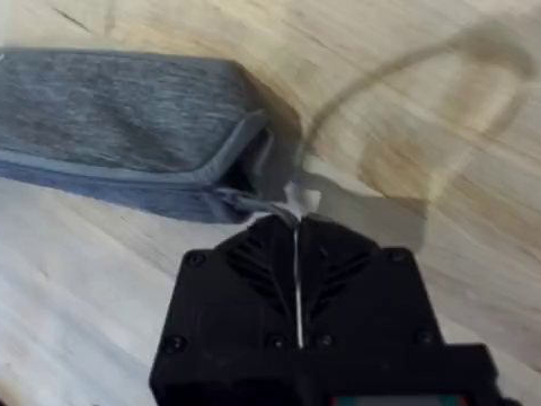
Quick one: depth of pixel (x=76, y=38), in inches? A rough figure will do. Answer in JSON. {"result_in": 11}
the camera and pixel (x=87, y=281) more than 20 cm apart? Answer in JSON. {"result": true}
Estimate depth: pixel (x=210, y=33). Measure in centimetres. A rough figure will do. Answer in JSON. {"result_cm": 24}
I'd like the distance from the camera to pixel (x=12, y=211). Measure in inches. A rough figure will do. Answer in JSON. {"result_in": 14}
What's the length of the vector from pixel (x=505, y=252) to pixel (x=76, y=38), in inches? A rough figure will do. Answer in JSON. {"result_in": 12}
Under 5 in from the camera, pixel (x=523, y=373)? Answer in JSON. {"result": false}
